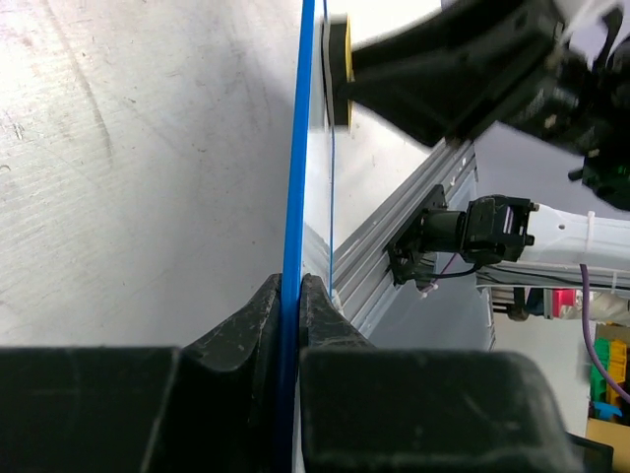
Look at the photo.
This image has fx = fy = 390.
What depth does the camera see the surface at column 31, row 260 at, in centimeters?
Answer:
20.3
nearer the camera? the surface at column 287, row 277 or the surface at column 336, row 53
Answer:
surface at column 287, row 277
Give the depth of the surface at column 62, row 195 relative to the camera. (in centimeters)
Answer:
21.2
how much deeper in the frame is the surface at column 572, row 277 than the surface at column 312, row 422
(in centimeters)
Answer:
71.8
Tell me the distance between the surface at column 31, row 260 and the surface at column 287, row 277. (in centimeters)
Answer:
16.0
Can you tell how far the surface at column 360, row 35 is from the camera, in centimeters?
Answer:
43.7
What's the distance between the surface at column 360, row 35 and the surface at column 62, row 195, in centimeters?
Answer:
36.4
